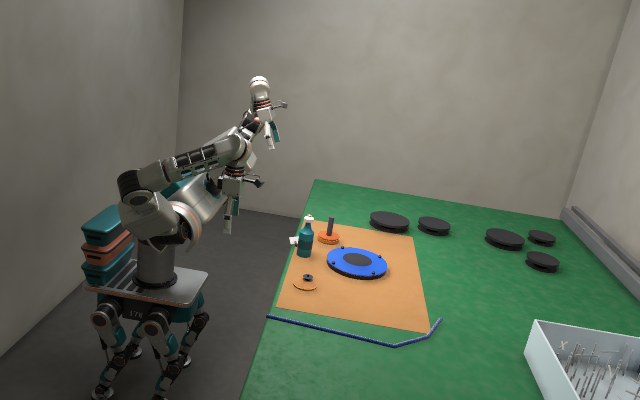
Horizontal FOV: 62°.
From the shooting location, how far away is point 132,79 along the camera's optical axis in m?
3.537

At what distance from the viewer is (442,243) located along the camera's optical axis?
2872mm

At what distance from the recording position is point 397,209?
3.287 m

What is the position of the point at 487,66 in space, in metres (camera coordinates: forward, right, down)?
(4.262, 1.345, -1.072)

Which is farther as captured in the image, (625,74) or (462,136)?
(462,136)

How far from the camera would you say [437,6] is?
4.152 metres

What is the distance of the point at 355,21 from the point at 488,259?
7.739 feet

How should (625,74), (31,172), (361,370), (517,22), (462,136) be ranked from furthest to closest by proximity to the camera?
(462,136) → (517,22) → (625,74) → (31,172) → (361,370)

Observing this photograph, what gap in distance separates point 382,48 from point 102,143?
2.284 m

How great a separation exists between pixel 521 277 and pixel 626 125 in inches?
73.46

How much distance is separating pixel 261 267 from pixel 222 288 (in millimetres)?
428

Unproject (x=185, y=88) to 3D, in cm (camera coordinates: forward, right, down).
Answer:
(453.8, -115.0, -95.3)

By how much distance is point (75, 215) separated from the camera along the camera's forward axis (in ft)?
10.094

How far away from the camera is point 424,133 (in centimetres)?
448.1

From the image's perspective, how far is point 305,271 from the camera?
2.328m

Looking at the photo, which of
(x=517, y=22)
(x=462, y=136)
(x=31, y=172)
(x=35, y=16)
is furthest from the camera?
(x=462, y=136)

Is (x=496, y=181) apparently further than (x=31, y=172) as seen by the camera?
Yes

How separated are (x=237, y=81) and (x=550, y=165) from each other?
2.733 metres

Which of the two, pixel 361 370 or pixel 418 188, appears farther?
pixel 418 188

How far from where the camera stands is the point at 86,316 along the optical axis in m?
2.991

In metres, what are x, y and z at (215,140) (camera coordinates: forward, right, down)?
(2.123, -0.418, -0.238)

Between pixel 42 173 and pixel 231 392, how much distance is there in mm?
1443

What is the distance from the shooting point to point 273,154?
4.657 meters
